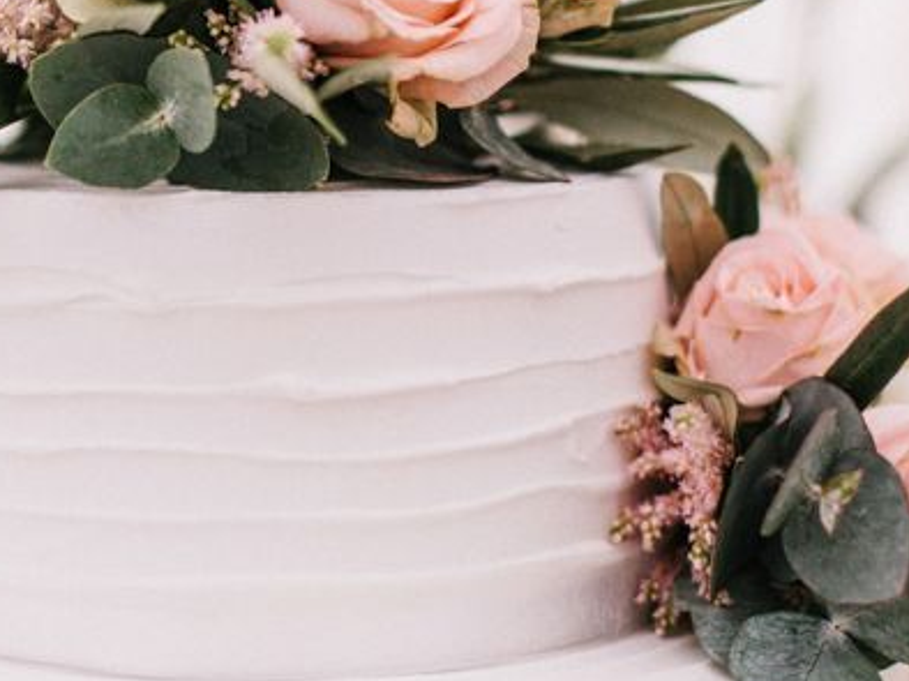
To fit around the astilbe sprig at (674,497), the fingers should spread 1.8 centimetres.
The depth of the astilbe sprig at (674,497) is 58.9 centimetres.
